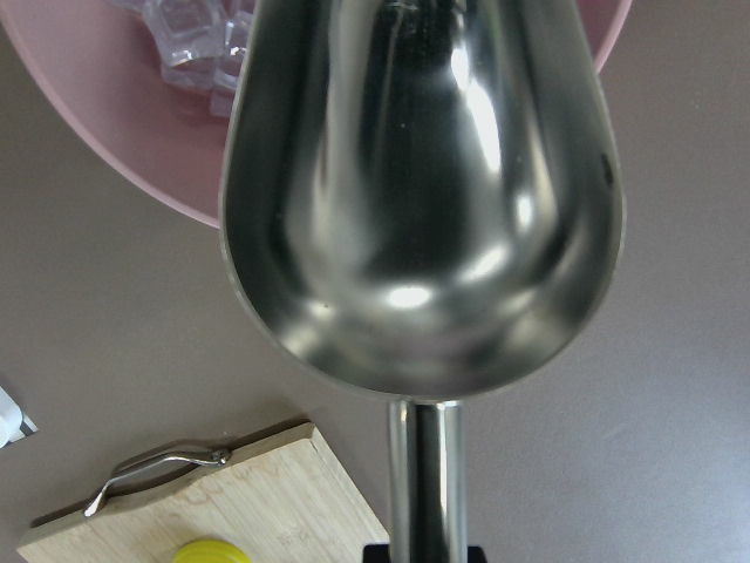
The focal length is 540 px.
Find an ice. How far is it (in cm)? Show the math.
Position in the image: (185, 28)
Edge pixels: (151, 33), (224, 33)
Size in the image = 224 − 151 = 73 px
Actual size ≈ 2.8 cm
Distance = focal length × actual size / size in the image = 540 × 2.8 / 73 = 20.7 cm
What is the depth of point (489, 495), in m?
0.375
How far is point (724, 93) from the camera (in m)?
0.265
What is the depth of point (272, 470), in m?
0.346
